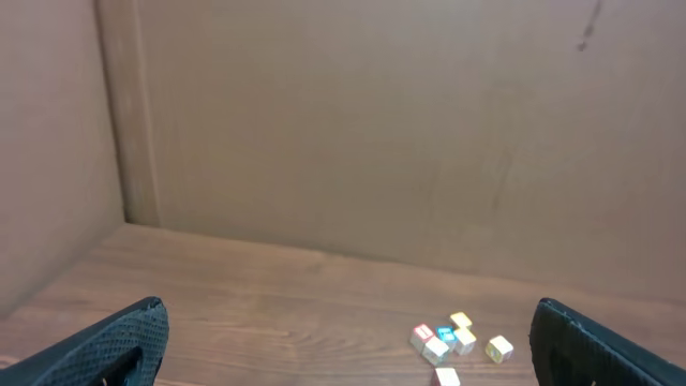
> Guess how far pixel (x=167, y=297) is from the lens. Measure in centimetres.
roughly 65.5 cm
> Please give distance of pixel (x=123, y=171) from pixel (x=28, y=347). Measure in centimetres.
roughly 40.9 cm
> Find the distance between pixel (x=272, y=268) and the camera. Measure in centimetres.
roughly 76.9 cm
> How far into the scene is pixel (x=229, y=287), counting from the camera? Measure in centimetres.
roughly 69.9 cm
